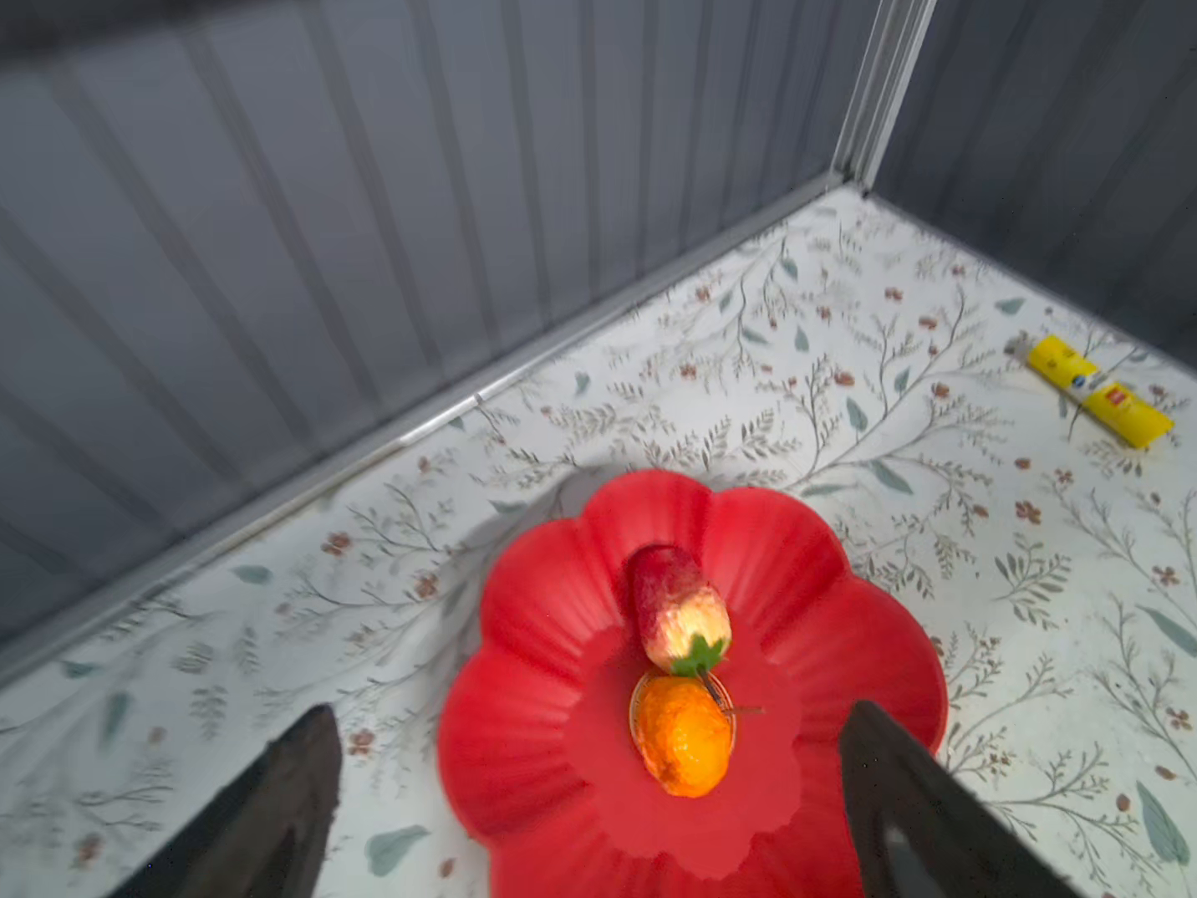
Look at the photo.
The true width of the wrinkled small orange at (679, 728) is 0.048 m.
